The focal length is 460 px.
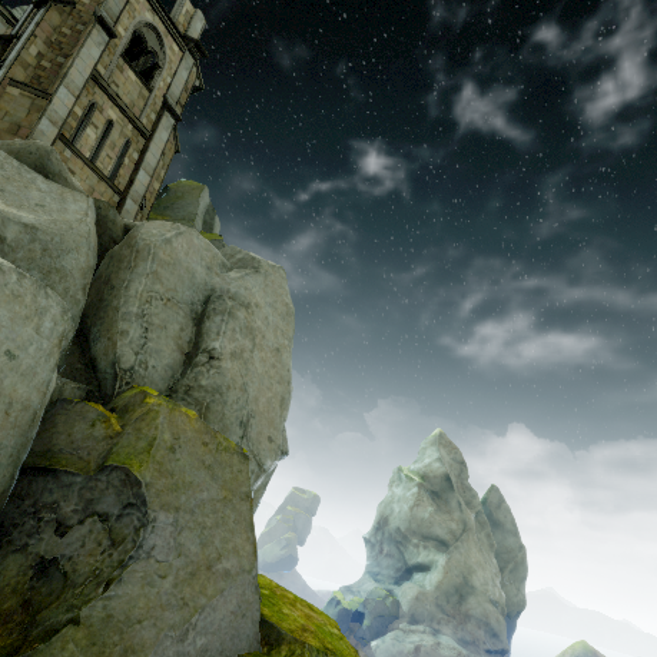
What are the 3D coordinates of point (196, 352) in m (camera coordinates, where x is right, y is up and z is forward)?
(-4.37, -0.84, 14.71)

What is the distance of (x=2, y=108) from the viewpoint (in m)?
16.0

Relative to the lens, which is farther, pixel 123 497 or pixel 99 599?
pixel 123 497

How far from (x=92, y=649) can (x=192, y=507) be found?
120 inches

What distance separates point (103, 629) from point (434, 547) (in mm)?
52111

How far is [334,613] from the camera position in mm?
44199

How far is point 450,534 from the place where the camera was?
2088 inches

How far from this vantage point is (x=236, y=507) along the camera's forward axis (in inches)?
404

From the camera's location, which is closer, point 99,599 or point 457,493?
point 99,599

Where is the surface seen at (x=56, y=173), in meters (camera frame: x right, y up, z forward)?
(-8.59, 4.82, 14.04)

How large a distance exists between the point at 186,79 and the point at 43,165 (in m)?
12.9

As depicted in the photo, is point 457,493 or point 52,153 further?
point 457,493

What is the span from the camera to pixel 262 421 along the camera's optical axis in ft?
53.5

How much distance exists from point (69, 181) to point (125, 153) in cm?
615

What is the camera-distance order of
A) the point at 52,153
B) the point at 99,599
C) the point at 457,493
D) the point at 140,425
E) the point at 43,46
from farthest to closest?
the point at 457,493, the point at 43,46, the point at 52,153, the point at 140,425, the point at 99,599

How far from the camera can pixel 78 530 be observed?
827 cm

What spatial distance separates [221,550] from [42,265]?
8.53 metres

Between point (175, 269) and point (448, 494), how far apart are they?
5182 cm

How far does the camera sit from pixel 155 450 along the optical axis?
9480 millimetres

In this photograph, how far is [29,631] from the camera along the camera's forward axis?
677cm

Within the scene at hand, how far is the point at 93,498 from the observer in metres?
8.62

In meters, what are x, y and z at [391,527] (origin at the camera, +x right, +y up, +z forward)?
(7.72, -25.16, 56.82)

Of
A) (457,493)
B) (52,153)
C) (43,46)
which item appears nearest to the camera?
(52,153)
